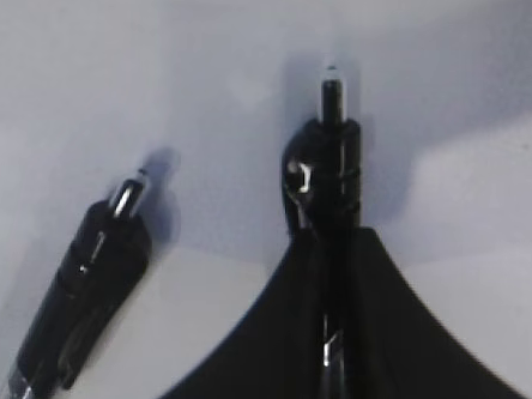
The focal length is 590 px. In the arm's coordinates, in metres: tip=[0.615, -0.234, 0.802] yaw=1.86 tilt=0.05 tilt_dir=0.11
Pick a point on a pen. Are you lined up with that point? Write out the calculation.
Pen: pixel (107, 259)
Spot straight below the gripper: (330, 229)
Gap right in the image ≈ -0.045 m
Gap up in the image ≈ -0.001 m
Image right, in the arm's axes = (cos(yaw), sin(yaw)) = (cos(1.86), sin(1.86)) = (-0.285, 0.958)
Image up, in the arm's axes = (-sin(yaw), cos(yaw)) = (-0.958, -0.285)
Move = gap right · image right + gap up · image up = -0.045 · (-0.285, 0.958) + (-0.001) · (-0.958, -0.285) = (0.014, -0.043) m
Target = tip + move = (0.615, -0.234) + (0.014, -0.043) = (0.629, -0.277) m
Length of the move = √(0.014² + (-0.043)²) = 0.045 m
Lined up (within 0.02 m)? 0.045 ≥ 0.02, so no
